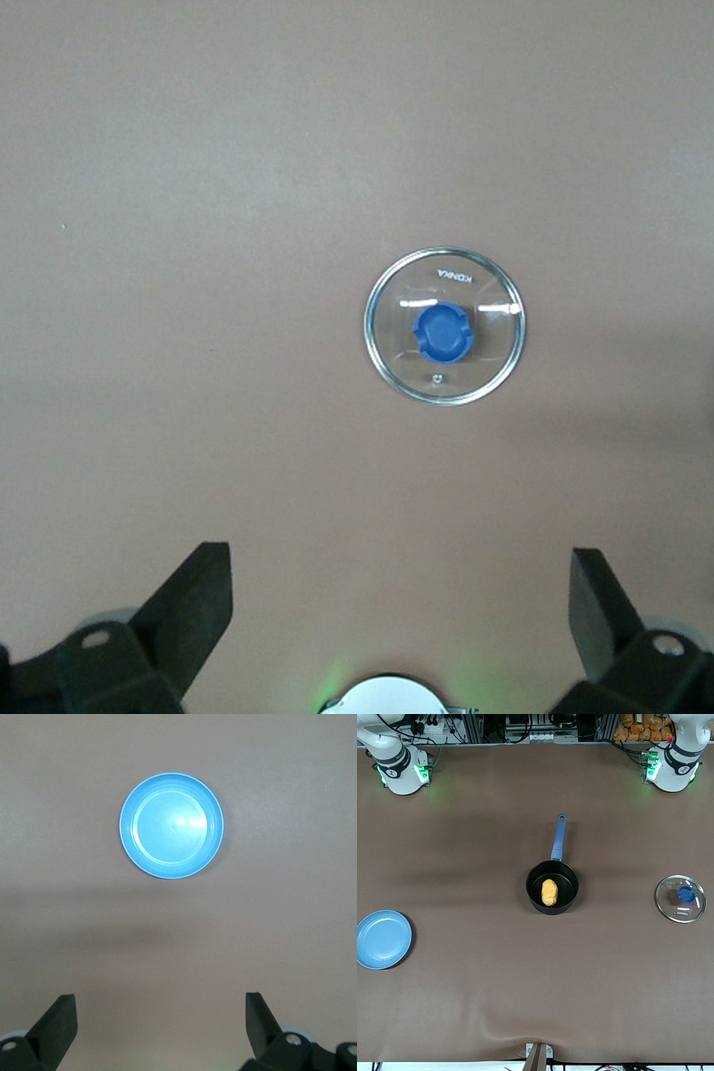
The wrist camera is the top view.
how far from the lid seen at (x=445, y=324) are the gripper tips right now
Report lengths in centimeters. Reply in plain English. The lid seen at (x=445, y=324) lies roughly 42.0 centimeters from the fingertips.
